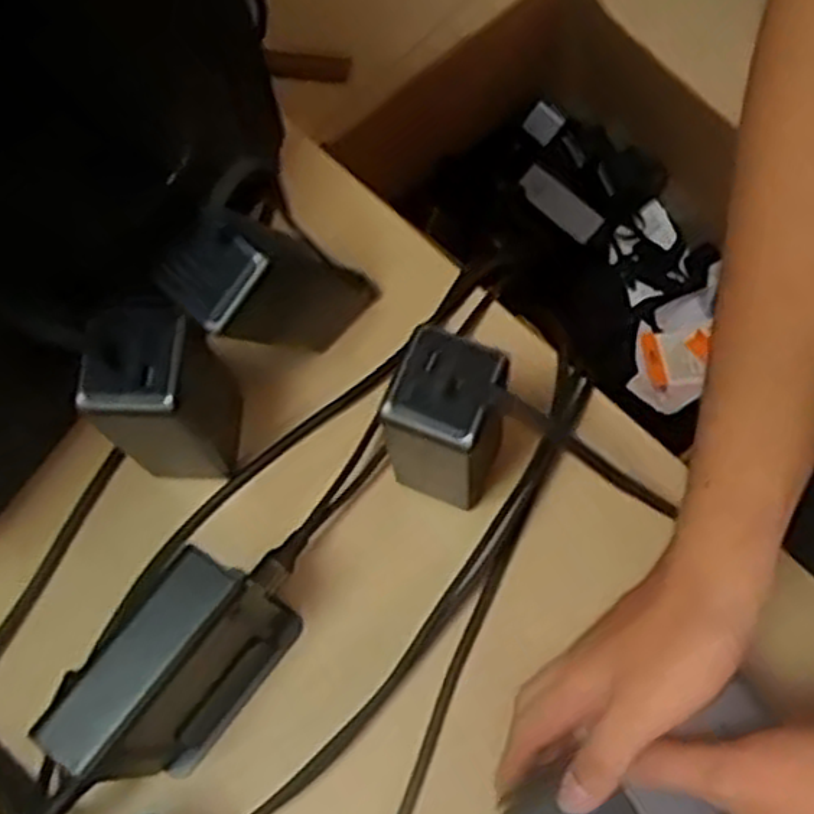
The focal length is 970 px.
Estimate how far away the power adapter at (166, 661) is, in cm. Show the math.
Opposite edges: (241, 570), (74, 778)
Physical size ≈ 13.1 cm
Size in pixels = √((241 - 74)² + (778 - 570)²) = 267 px
Depth = focal length · physical size / size in pixels = 970 · 13.1 / 267 = 47.6 cm
